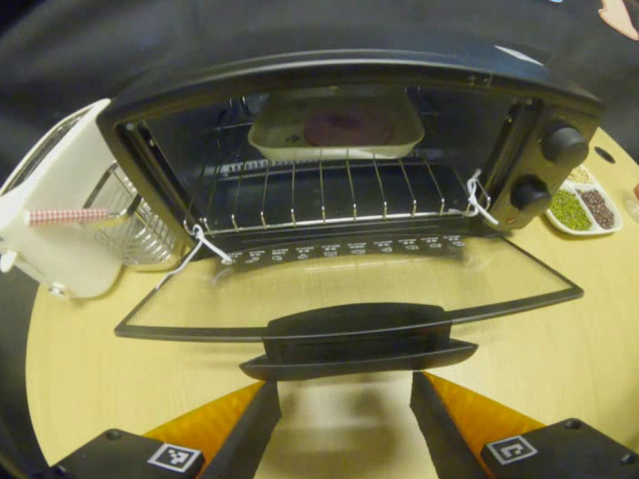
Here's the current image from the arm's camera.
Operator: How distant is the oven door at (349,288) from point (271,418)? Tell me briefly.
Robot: The segment joining point (271,418) and the oven door at (349,288) has a length of 14.4 cm.
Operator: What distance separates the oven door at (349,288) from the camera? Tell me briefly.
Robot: The z-distance from the camera to the oven door at (349,288) is 24.5 cm.
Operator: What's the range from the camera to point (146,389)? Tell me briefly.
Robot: From the lens, point (146,389) is about 20.6 cm away.
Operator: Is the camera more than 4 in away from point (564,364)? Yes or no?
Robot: yes
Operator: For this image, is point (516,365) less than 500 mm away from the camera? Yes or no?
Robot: yes
